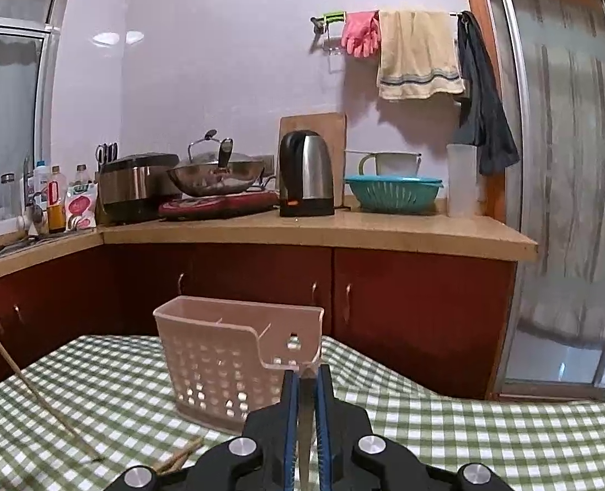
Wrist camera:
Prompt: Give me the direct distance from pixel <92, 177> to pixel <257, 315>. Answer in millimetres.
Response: ~1233 mm

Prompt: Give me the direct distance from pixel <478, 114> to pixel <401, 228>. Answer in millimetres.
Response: ~608 mm

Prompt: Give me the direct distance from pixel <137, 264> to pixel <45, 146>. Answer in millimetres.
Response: ~954 mm

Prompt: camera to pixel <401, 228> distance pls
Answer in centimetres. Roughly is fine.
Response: It's roughly 64 cm from the lens.

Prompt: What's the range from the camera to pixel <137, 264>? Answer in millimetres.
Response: Approximately 890 mm.

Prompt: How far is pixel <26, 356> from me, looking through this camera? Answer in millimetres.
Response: Depth: 638 mm.

